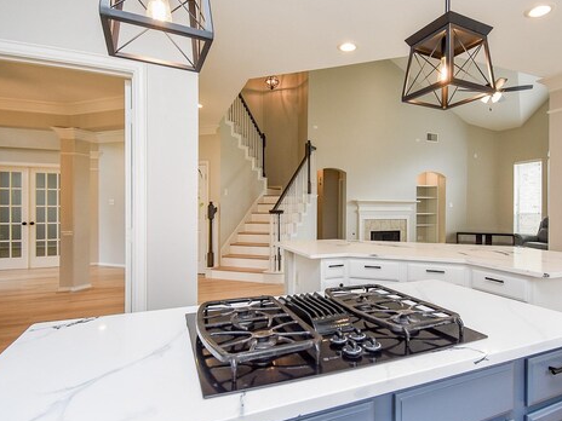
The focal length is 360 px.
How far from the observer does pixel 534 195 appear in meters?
7.83

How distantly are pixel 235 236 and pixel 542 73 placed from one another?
523 cm

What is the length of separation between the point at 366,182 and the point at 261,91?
136 inches

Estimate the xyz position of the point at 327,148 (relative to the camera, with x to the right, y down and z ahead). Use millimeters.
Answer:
(957, -1246, 7150)

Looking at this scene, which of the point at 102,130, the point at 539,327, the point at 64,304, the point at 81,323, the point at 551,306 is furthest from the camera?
the point at 102,130

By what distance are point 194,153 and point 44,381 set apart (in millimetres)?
1733

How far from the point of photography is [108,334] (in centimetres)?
111

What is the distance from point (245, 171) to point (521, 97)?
597 centimetres

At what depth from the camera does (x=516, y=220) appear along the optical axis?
8.21 meters

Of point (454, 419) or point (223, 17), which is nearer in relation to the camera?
point (454, 419)

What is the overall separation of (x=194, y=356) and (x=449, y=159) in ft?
28.2

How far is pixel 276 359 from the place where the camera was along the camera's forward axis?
86 cm

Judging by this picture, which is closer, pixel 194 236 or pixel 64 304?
pixel 194 236

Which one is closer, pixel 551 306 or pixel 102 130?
pixel 551 306

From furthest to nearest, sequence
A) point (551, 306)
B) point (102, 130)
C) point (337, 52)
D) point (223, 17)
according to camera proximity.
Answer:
point (102, 130) > point (337, 52) > point (223, 17) > point (551, 306)

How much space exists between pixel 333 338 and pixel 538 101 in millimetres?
9140

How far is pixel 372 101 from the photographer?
7.49 meters

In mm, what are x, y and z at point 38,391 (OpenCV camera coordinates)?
(-489, 369, 792)

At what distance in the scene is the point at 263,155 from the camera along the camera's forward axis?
791 centimetres

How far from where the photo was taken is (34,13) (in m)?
2.08

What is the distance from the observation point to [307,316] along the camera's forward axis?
3.56 feet

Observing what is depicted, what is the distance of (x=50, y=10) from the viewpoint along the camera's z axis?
2.10 metres

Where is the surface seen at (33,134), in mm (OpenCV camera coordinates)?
(-4524, -1401, 7200)
